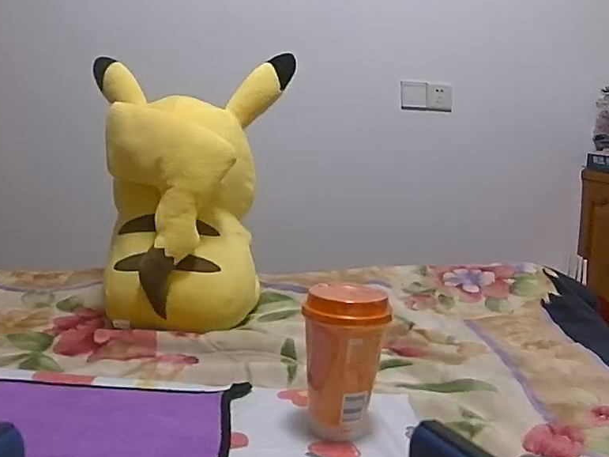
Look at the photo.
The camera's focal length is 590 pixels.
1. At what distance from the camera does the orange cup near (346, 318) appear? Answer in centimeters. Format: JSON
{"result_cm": 48.5}
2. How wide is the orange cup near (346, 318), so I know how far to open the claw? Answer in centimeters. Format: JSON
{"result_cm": 6.4}
